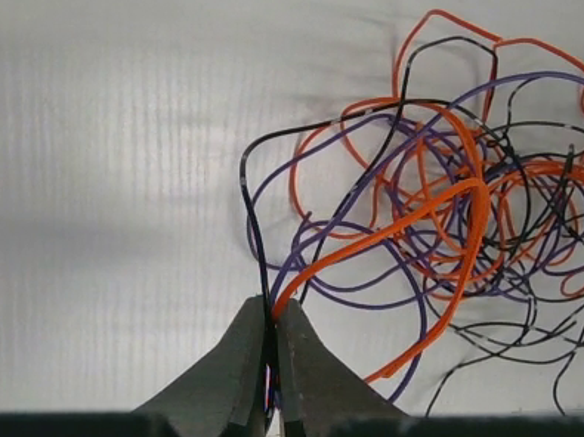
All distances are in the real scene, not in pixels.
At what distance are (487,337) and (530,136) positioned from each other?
0.347 ft

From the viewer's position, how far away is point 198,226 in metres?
0.234

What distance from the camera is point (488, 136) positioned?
281 mm

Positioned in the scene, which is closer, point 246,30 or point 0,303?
point 0,303

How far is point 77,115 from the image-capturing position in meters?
0.210

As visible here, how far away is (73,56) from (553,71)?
225mm

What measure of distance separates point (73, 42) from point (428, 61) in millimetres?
153

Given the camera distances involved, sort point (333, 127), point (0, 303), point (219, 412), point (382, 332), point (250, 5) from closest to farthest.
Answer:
point (219, 412) → point (0, 303) → point (250, 5) → point (333, 127) → point (382, 332)

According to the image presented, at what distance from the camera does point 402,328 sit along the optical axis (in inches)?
11.04

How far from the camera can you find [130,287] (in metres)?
0.226

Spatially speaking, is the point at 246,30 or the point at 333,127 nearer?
the point at 246,30

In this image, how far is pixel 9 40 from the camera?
0.198 meters

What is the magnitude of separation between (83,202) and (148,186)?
0.025 meters

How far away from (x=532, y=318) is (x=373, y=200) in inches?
4.86

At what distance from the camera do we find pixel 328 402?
0.253 ft

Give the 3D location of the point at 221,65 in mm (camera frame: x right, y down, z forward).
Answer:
(-30, -60, 228)

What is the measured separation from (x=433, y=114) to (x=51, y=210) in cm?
17.2

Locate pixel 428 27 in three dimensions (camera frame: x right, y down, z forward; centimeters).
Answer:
(5.9, -8.6, 26.2)

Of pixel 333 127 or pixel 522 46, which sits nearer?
pixel 333 127

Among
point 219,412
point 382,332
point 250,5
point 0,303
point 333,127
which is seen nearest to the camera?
point 219,412

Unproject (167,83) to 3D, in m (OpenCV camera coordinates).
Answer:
(-0.050, -0.052, 0.221)

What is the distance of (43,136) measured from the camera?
0.206 meters

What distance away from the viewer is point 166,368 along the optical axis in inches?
9.34
